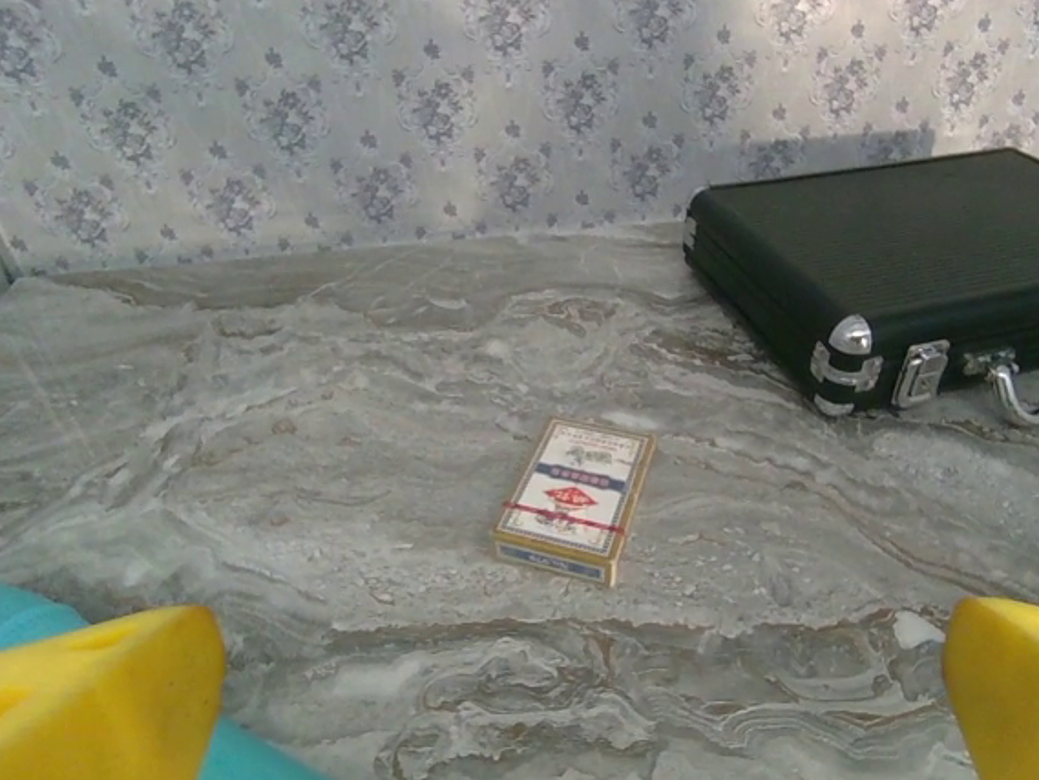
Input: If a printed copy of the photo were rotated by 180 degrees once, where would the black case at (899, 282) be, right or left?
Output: left
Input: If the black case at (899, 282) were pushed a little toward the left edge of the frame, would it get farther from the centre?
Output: no
